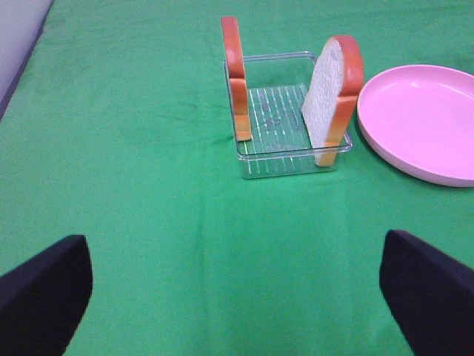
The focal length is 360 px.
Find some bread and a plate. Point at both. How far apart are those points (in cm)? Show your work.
Bread: at (234, 55), depth ~ 40.3 cm
Plate: at (415, 107), depth ~ 51.3 cm
Gap across the image ~ 25.6 cm
Depth gap = 51.3 - 40.3 = 11.0 cm
Total distance = sqrt(gap across the image**2 + depth gap**2) = sqrt(25.6**2 + 11.0**2) = 27.9 cm
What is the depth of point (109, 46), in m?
0.638
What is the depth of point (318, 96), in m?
0.440
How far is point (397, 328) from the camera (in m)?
0.336
